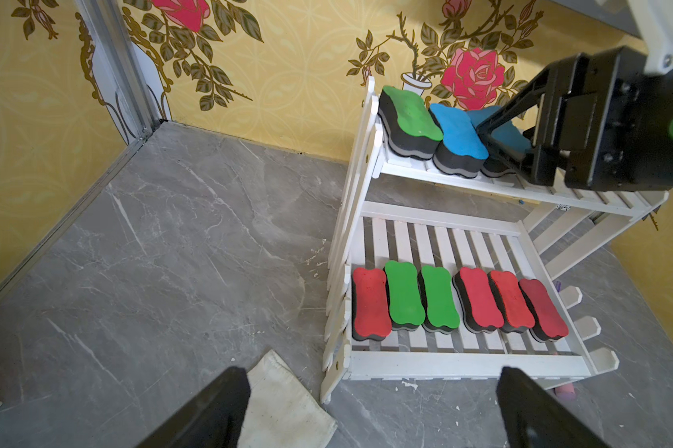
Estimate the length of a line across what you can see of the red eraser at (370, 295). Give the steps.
Physical size ~ 6.8 cm
Opposite edges: (370, 270), (372, 339)
Apparent size = sqrt((372 - 370)**2 + (339 - 270)**2) = 69 px
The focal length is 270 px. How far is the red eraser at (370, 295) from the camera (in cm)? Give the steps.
Depth = focal length * physical size / apparent size = 270 * 6.8 / 69 = 26.6 cm
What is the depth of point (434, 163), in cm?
21.3
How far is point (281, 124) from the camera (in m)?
0.60
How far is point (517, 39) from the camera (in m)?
0.48
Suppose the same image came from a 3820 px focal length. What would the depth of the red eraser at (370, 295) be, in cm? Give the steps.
Depth = focal length * physical size / apparent size = 3820 * 6.8 / 69 = 376.5 cm
